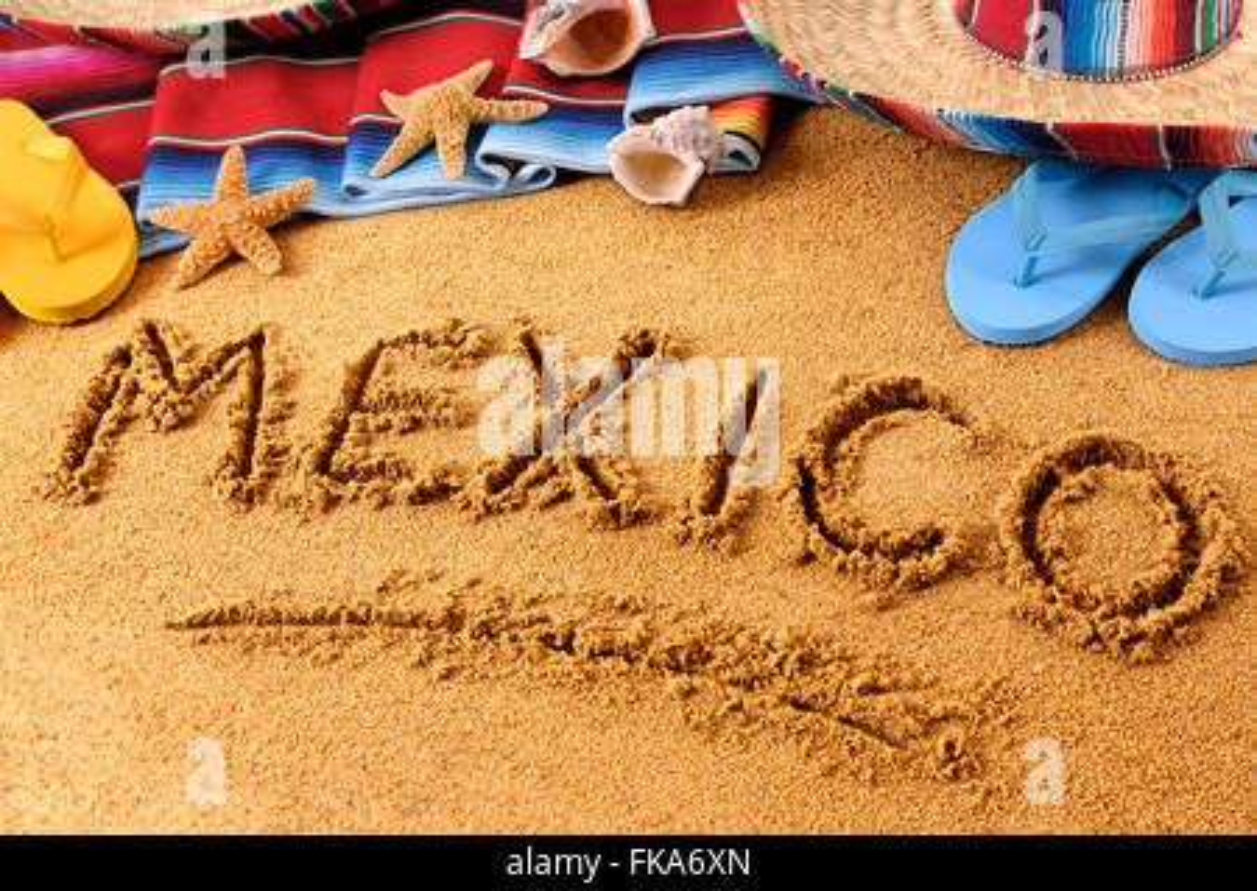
Measured point to point, the blue flip flop at [1060, 247] and the letter m in sand at [177, 403] are 482 mm apart.
The camera is separated from the letter m in sand at [177, 403] by 1023 mm.
The camera sees the blue flip flop at [1060, 247] at a depth of 971 mm.
The camera depth at the line drawn in sand at [655, 649] is 891 mm.
Between the seashell at [669, 155] and pixel [652, 515], the object deeper in the scene is the seashell at [669, 155].
Pixel [914, 641] has a depth from the camera of 883 mm.
Of the word mexico written in sand at [719, 479] and the small starfish at [448, 118], the more remote from the camera is the small starfish.
